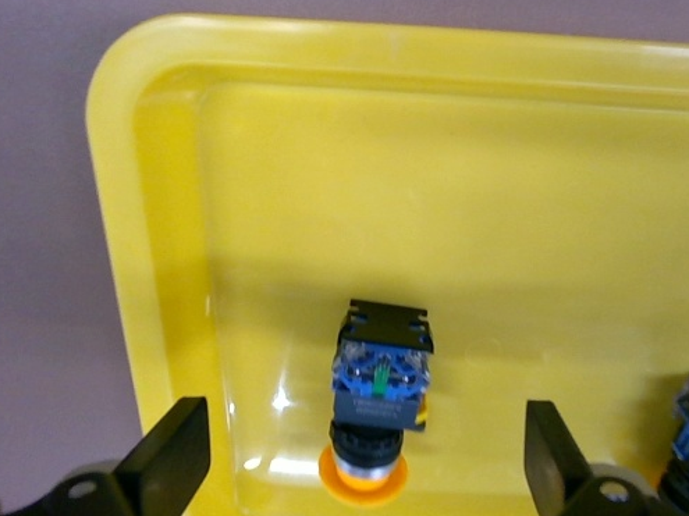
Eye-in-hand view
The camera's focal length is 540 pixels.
remaining gripper advance to the yellow tray at column 614, row 219?
Options: 47 mm | 22 mm
=> 47 mm
The gripper should point straight at the yellow tray at column 614, row 219. How far must it move in each in-plane direction?
Options: right: 90 mm, up: 54 mm | left: 90 mm, up: 54 mm | right: 90 mm, down: 54 mm | left: 90 mm, down: 54 mm
=> right: 90 mm, up: 54 mm
